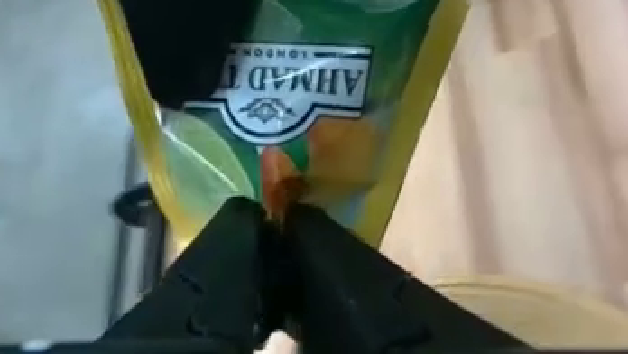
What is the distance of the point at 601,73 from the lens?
1.412ft

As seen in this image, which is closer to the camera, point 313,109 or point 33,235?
point 313,109

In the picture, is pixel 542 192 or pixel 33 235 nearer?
pixel 542 192

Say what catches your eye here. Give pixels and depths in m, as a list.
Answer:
- green-and-yellow tea sachet (338, 82): 0.090 m

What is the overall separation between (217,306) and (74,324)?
7.169 ft

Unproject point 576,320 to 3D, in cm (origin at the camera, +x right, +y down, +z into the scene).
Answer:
(15.7, 8.6, 39.2)

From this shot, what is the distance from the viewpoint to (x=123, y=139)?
7.312 feet

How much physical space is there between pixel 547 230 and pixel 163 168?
14.48 inches

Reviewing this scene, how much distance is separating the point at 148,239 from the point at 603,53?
45.0cm

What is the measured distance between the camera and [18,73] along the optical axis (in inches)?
118.04

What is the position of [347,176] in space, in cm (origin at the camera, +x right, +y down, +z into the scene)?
(0.5, 0.0, 9.5)

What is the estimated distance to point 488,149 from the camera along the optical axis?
45.9 centimetres

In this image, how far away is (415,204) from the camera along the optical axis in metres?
0.477

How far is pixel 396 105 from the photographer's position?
0.093 meters

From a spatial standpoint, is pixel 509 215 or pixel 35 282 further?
pixel 35 282

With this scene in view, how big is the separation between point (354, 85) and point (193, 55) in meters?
0.027

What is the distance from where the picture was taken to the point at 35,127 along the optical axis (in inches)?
105.71

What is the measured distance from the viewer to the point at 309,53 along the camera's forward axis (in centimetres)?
8.9
